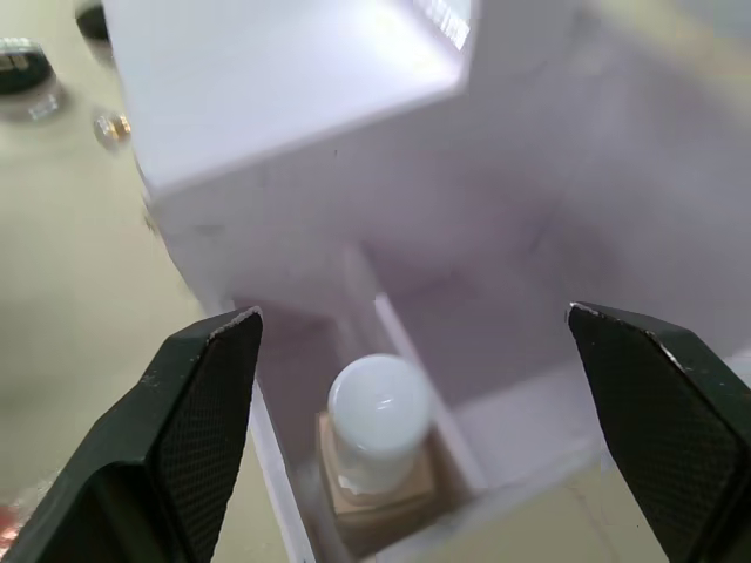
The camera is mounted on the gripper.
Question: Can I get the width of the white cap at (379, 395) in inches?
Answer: 1.0 in

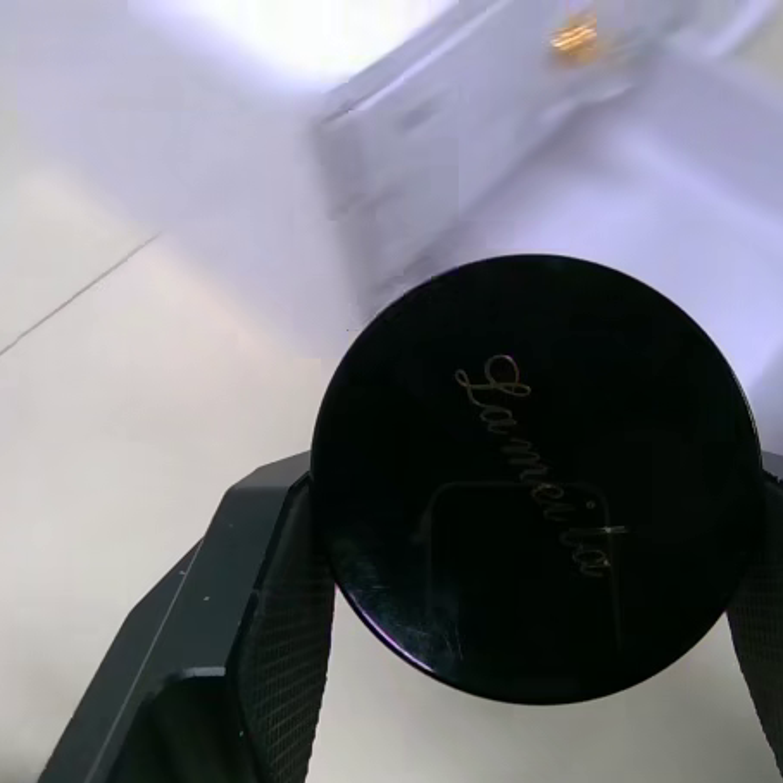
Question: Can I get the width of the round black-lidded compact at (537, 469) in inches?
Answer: 2.0 in

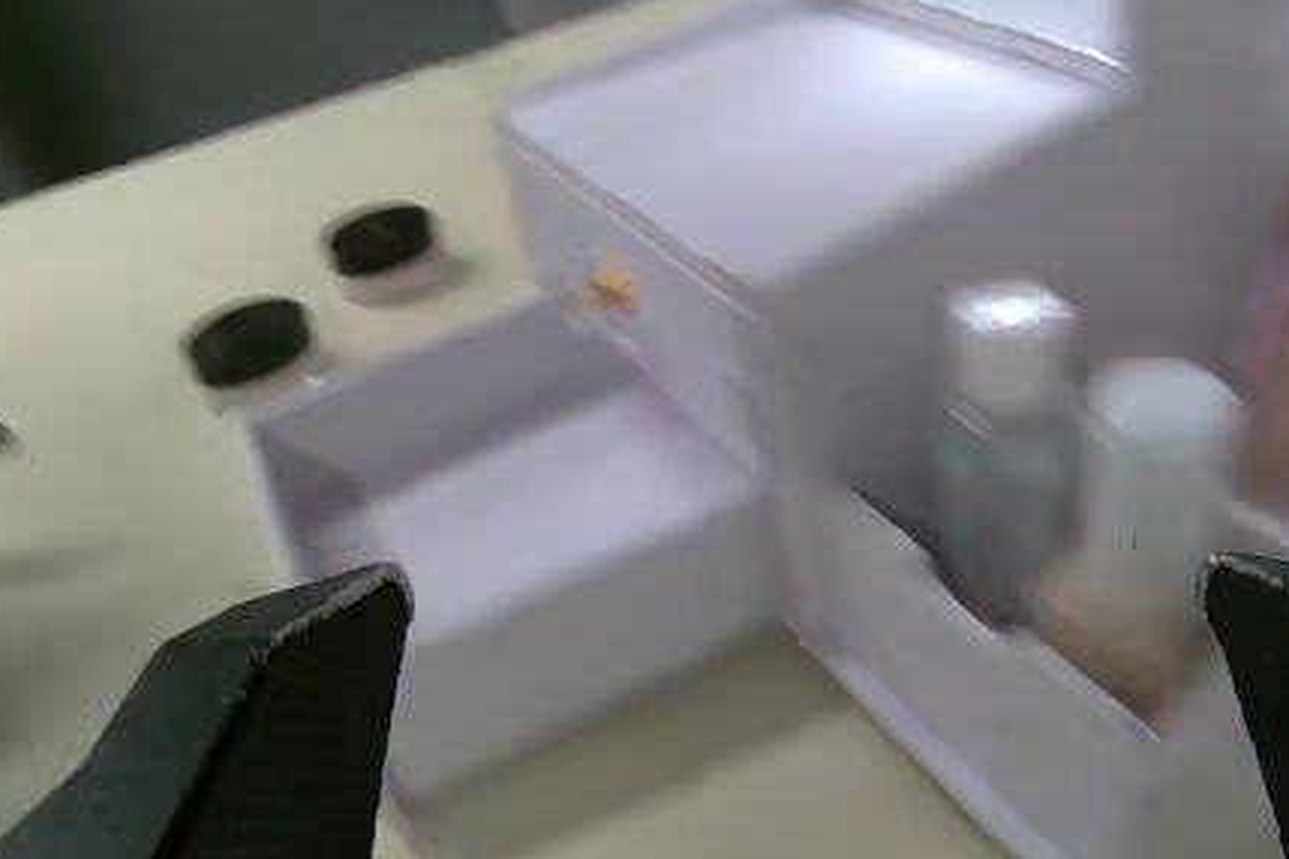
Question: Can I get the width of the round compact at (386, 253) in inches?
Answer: 1.9 in

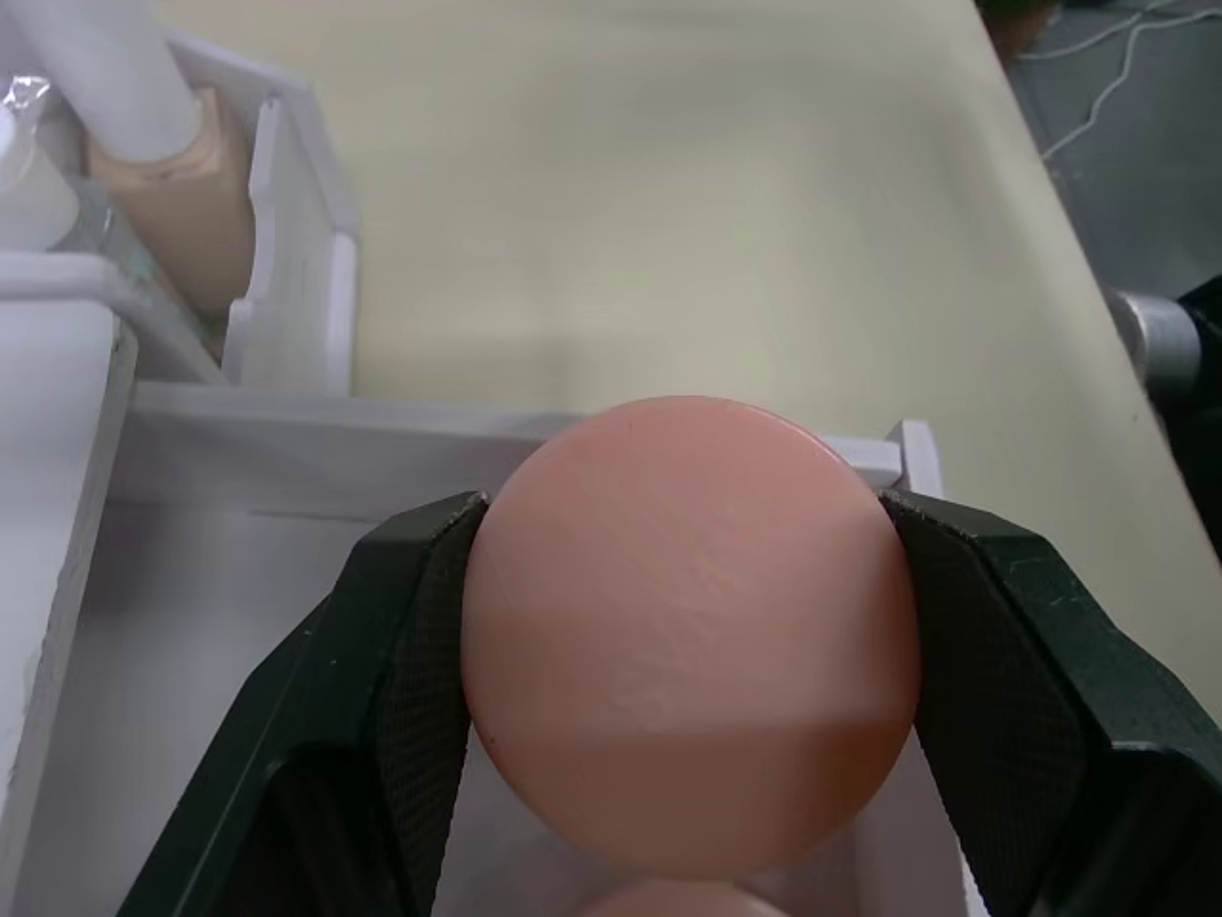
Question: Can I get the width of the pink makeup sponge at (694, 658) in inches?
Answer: 1.9 in

